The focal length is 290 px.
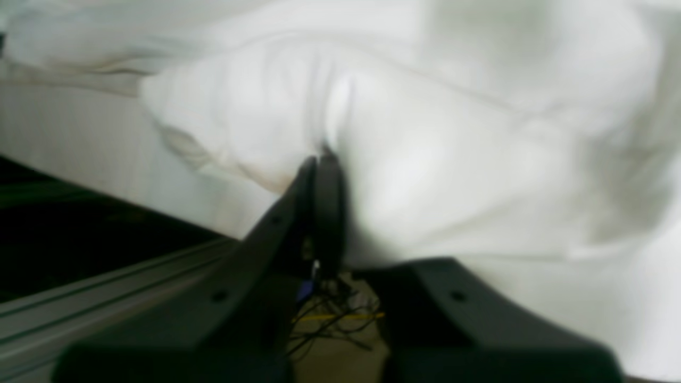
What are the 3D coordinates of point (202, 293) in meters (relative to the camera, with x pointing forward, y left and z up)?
(0.058, 0.028, -0.020)

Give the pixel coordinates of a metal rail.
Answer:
(106, 287)

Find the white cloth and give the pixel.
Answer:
[425,133]

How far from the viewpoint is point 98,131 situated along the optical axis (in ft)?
0.84

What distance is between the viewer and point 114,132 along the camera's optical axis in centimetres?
24.9

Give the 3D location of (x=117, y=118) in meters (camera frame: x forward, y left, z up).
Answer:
(0.245, 0.190, 0.062)

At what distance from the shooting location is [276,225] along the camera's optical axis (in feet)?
0.27

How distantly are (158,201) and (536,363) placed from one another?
262 millimetres

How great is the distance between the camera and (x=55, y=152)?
28.7 cm

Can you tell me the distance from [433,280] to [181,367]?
0.05 meters

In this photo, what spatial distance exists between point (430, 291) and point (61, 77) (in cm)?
36.1

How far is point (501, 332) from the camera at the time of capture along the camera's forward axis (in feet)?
0.16

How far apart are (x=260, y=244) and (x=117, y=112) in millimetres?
253

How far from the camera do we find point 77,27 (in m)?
0.24

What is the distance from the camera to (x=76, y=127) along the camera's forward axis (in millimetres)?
268

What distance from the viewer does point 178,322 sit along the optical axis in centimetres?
5.0
